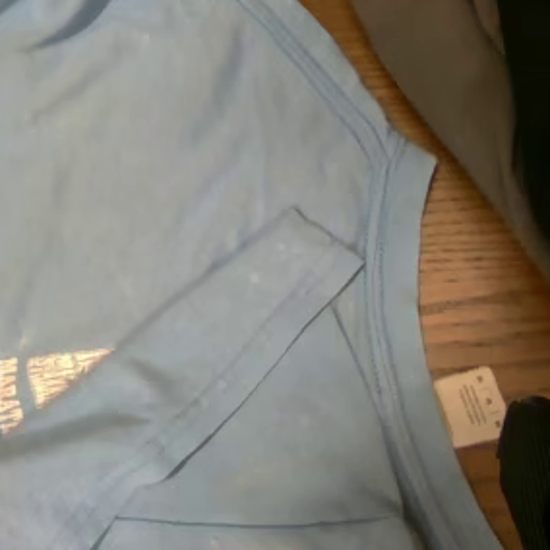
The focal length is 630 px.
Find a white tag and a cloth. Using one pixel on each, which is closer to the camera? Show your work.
White tag: at (471, 401), depth ~ 24.8 cm
Cloth: at (66, 237), depth ~ 32.5 cm
Comparison: 24.8 < 32.5
Answer: white tag
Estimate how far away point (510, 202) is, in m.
0.208
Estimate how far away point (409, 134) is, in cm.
28.5
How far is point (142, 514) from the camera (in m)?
0.274
